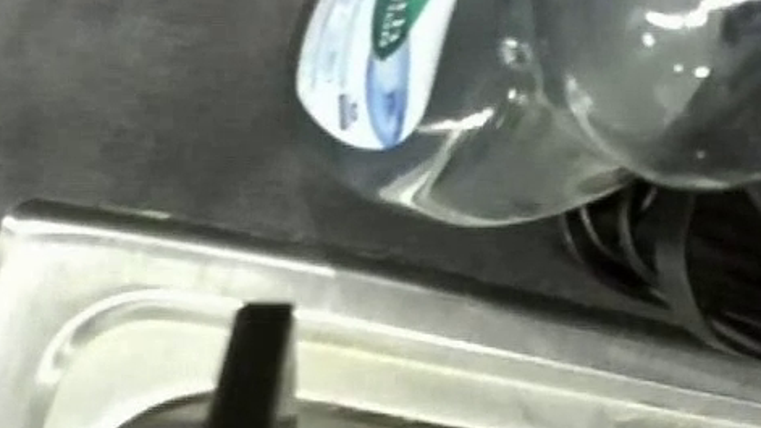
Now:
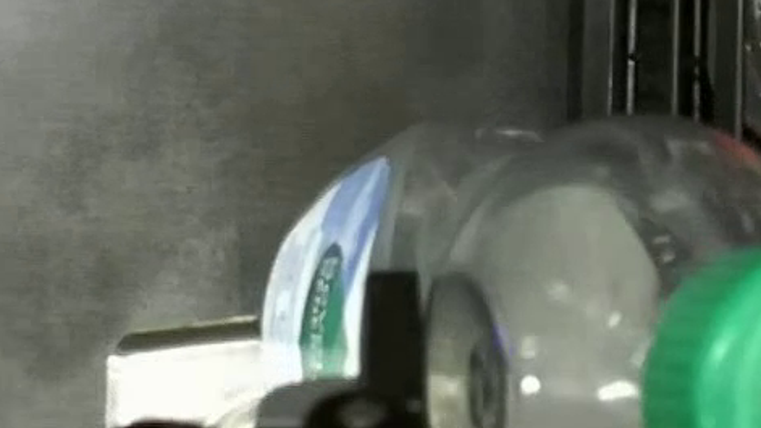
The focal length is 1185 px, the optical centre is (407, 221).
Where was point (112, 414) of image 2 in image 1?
out of view
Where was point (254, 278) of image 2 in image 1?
[180, 175]
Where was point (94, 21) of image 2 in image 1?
out of view
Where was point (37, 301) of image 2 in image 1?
out of view
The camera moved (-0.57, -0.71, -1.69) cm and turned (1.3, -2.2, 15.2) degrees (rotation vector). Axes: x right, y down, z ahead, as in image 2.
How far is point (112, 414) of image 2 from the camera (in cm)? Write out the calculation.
In image 1: out of view, so can't triangulate
Depth by eye ~ 33.8 cm
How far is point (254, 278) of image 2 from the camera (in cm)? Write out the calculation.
In image 1: (180, 175)
Lens distortion: small
Corrected for the turn = (180, 175) rotated by (-1.3, 2.2, -15.2) degrees = (226, 257)
Disparity in x = 226 - 254 = -28 px
Pixels from centre = 226 - 407 = -181 px
Depth = (focal length * move right - pixels from centre * move ahead) / disparity = (1185 * (-0.57) - (-181) * (-1.69)) / (-28) = (-675.45 - 305.89) / (-28) = -981.34 / (-28) = 35.0 cm
